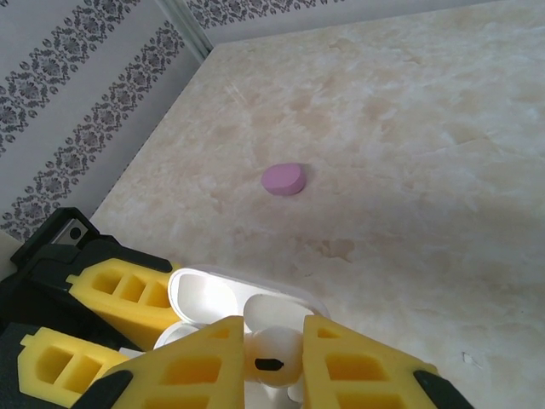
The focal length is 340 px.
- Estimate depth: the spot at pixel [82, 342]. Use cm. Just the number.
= 11.6
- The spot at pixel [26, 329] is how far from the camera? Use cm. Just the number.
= 11.9
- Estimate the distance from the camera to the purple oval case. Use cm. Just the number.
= 44.5
